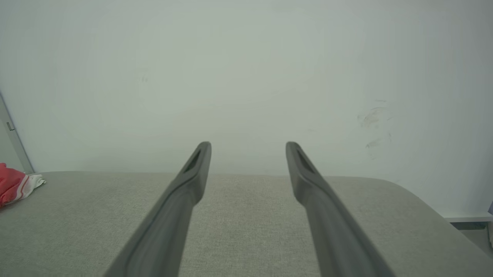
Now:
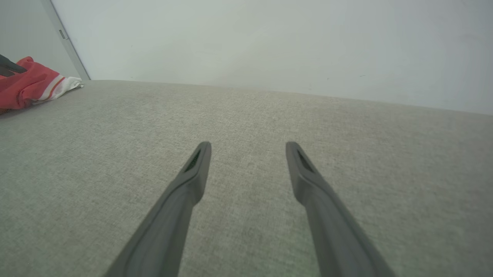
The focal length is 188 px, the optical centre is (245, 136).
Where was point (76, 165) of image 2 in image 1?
[78, 247]
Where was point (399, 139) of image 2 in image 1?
[257, 202]
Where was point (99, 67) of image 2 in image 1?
[44, 154]
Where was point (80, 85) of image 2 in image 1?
[44, 182]
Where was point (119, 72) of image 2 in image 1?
[67, 158]
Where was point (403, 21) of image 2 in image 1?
[275, 125]
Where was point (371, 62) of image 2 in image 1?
[264, 146]
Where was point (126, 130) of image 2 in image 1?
[104, 219]
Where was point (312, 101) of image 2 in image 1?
[223, 182]
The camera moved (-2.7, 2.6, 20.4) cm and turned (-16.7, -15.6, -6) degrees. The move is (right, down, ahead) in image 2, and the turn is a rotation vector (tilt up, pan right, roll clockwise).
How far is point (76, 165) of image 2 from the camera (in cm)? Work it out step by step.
Same point in image 1: (78, 247)
Lens distortion: too large to triangulate
Depth by eye ≈ 16.7 cm
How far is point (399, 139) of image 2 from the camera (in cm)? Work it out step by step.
Same point in image 1: (257, 202)
Lens distortion: small
With the camera's turn undone = (257, 202) rotated by (16.7, 15.6, 6) degrees = (304, 150)
Parallax in x = 304 - 399 = -95 px
Pixels from centre = 304 - 245 = 59 px
Depth = (focal length * move right - pixels from centre * move ahead) / parallax = (188 * (-2.7) - 59 * 20.4) / (-95) = (-507.6 - 1203.6) / (-95) = -1711.2 / (-95) = 18.0 cm
